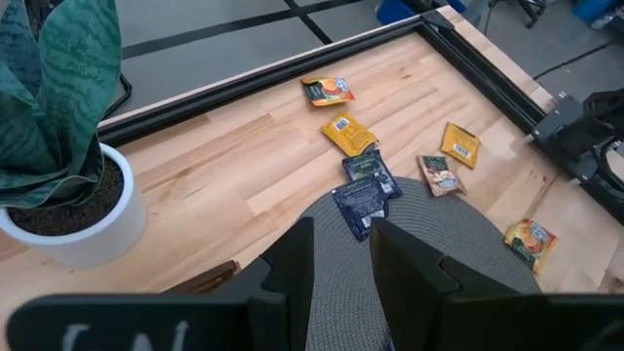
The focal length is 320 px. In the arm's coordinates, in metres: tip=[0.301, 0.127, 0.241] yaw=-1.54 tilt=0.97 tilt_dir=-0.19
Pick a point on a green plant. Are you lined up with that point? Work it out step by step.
Green plant: at (59, 72)
Spot straight below the gripper: (249, 333)
Gap right in the image ~ -0.152 m
Gap up in the image ~ 0.116 m
Image right, in the arm's axes = (cos(yaw), sin(yaw)) = (cos(-1.54), sin(-1.54)) = (0.031, -1.000)
Image up, in the arm's axes = (-sin(yaw), cos(yaw)) = (1.000, 0.031)
Move = gap right * image right + gap up * image up = -0.152 * (0.031, -1.000) + 0.116 * (1.000, 0.031) = (0.111, 0.156) m
Goal = tip + move = (0.301, 0.127) + (0.111, 0.156) = (0.412, 0.283) m
Length of the move = sqrt(0.111**2 + 0.156**2) = 0.191 m
Lined up (within 0.02 m)? 0.191 >= 0.02, so no
